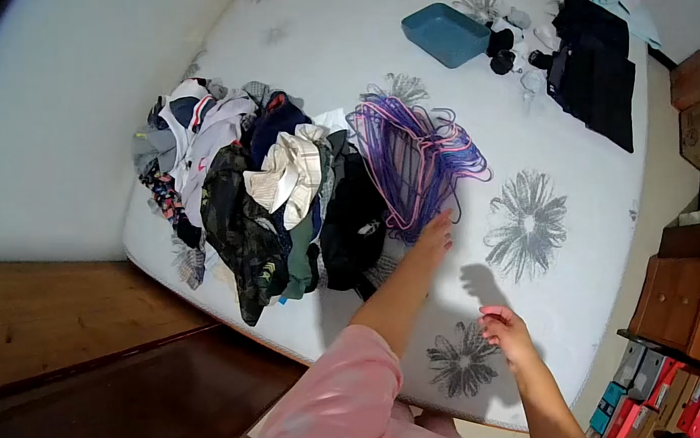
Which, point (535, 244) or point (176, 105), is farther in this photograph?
point (176, 105)

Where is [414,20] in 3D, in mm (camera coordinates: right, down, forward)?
(176, -664, 854)

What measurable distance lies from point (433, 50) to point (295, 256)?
2.435ft

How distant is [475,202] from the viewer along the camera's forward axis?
794 mm

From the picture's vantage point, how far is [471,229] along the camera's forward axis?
785mm

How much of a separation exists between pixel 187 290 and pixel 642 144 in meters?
1.669

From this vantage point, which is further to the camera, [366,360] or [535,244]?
[535,244]

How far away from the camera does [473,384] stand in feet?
2.348

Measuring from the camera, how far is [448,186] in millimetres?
802

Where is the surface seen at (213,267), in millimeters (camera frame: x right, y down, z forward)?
(-430, 137, 887)

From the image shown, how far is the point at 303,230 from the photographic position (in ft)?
2.194

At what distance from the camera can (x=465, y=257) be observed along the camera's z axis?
30.51 inches

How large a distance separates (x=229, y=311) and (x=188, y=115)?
2.061ft

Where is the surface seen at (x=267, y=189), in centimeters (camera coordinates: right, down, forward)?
(-17.1, -6.2, 62.0)

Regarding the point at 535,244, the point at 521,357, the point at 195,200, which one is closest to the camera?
the point at 521,357

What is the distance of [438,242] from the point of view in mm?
575

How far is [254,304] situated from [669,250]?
1819 mm

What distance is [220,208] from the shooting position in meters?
0.615

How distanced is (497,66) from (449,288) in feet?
2.340

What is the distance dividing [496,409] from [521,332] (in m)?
0.477

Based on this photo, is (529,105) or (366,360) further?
(529,105)

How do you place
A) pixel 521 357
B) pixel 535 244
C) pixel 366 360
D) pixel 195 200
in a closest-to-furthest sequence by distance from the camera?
pixel 366 360 < pixel 521 357 < pixel 535 244 < pixel 195 200

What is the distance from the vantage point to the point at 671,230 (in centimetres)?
95.8
